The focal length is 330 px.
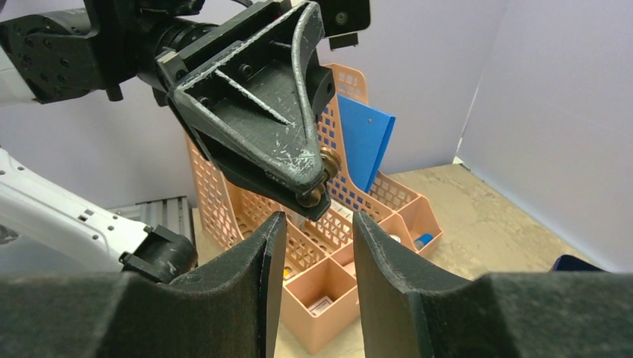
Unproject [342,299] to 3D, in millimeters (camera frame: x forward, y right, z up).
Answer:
(415, 25, -148)

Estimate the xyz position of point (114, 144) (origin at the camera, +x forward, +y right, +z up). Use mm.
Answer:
(587, -380, 73)

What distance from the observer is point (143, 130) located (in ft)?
1.945

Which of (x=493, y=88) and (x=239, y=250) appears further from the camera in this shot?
(x=493, y=88)

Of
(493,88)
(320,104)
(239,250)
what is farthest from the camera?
(493,88)

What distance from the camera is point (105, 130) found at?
1.862 ft

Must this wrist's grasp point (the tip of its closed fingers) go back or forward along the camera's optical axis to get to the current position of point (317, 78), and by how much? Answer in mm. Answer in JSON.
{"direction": "forward", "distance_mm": 62}

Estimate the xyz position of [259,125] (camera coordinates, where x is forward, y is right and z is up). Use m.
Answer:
(0.152, -0.030, 0.028)

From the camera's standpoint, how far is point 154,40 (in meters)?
0.216

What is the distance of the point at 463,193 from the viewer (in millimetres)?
785

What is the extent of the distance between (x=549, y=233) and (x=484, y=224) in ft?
0.445

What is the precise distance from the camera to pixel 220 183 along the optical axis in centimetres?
47.2

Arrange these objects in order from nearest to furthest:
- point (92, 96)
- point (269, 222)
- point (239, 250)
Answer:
point (239, 250) → point (269, 222) → point (92, 96)

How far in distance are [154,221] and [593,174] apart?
2.832ft

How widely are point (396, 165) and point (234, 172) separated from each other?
750 mm

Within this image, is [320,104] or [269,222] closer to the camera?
[269,222]

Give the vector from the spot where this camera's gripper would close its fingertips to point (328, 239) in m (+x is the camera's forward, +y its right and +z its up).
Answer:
(0.448, 0.011, -0.085)

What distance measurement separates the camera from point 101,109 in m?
0.548

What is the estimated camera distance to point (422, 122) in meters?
0.831

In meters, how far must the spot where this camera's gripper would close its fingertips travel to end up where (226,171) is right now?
0.067

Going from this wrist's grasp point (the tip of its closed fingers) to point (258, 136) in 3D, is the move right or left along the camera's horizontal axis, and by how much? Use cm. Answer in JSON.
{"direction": "left", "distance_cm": 2.7}

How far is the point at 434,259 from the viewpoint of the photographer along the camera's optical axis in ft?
1.952

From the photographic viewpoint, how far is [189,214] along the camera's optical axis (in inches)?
26.28

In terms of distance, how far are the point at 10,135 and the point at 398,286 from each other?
70.1 centimetres

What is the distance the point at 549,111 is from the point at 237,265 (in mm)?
802

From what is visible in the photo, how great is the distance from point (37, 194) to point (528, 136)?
2.873 feet

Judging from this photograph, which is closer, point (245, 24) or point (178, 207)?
point (245, 24)
